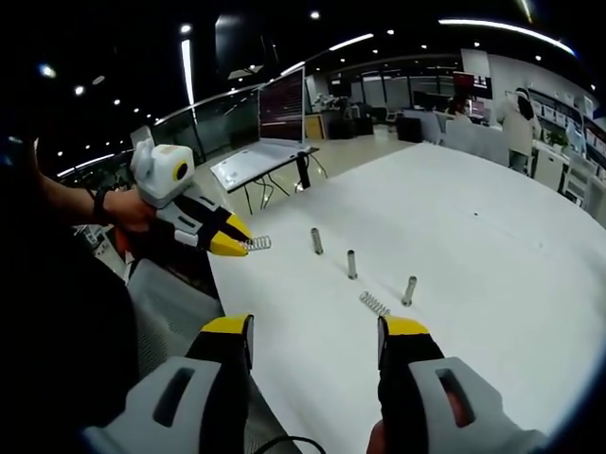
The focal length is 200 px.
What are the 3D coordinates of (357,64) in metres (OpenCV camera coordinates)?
(1.305, -4.682, 4.081)

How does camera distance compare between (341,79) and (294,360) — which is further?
(341,79)

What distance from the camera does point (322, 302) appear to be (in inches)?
12.07

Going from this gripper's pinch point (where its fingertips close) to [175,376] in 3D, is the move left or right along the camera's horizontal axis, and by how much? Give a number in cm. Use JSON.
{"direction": "left", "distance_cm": 5.3}

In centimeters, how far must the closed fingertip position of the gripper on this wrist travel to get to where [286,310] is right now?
19.7

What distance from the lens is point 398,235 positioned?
1.302 ft

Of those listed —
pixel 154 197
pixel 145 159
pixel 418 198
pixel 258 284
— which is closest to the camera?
pixel 145 159

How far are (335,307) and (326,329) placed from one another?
4.0 centimetres

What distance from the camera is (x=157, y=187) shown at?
0.177m

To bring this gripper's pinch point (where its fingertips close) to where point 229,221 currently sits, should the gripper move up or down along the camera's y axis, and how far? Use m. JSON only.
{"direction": "up", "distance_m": 0.074}

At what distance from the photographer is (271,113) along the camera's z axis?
61.8 cm

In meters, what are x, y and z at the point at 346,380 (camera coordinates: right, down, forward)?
(0.044, 0.187, 0.197)

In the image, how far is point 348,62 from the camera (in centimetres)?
414.5

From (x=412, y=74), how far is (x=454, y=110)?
3.510 m

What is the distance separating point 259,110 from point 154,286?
0.744 metres

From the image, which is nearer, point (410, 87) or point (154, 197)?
point (154, 197)

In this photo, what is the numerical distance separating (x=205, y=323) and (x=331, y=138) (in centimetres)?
516.2

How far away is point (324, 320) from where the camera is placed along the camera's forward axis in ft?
0.917

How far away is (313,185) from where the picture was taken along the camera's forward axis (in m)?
0.678

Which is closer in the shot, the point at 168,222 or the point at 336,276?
the point at 168,222

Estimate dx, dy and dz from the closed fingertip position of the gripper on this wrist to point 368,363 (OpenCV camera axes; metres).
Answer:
(0.070, 0.109, 0.084)

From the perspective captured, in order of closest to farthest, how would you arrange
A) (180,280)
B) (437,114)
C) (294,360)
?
1. (294,360)
2. (180,280)
3. (437,114)

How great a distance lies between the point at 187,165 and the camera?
203 mm

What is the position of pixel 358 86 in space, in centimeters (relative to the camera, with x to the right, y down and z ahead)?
(132.3, -404.2, 442.6)

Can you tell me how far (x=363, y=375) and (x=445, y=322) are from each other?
0.463 ft

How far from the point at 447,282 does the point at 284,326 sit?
0.907 ft

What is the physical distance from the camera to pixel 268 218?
1.830ft
